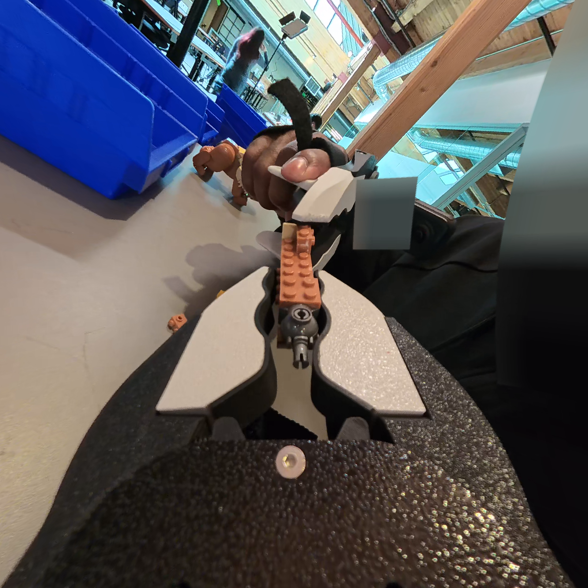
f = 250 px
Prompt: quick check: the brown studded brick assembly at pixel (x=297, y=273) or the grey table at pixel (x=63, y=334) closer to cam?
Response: The brown studded brick assembly.

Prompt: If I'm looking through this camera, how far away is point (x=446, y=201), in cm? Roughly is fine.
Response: 301 centimetres.

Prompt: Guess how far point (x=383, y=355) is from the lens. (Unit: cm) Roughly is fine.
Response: 8 centimetres.

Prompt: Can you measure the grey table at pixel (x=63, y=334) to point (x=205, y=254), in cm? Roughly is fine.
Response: 16 centimetres.

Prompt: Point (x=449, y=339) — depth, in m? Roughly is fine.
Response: 0.24 metres.

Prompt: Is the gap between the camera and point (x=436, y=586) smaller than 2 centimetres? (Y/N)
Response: N.

